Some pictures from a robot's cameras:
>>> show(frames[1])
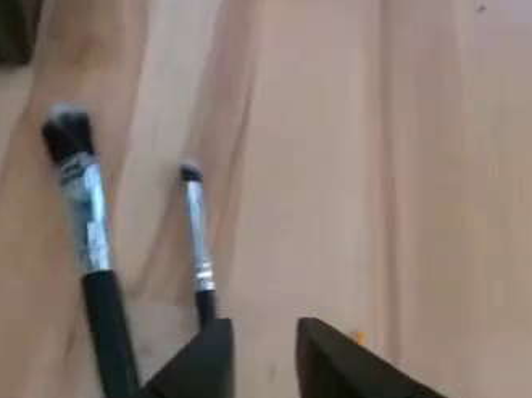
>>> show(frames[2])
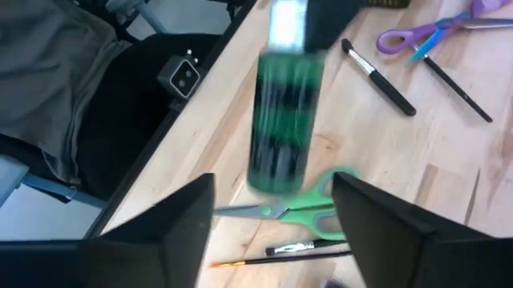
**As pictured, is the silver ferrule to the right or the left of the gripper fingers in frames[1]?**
left

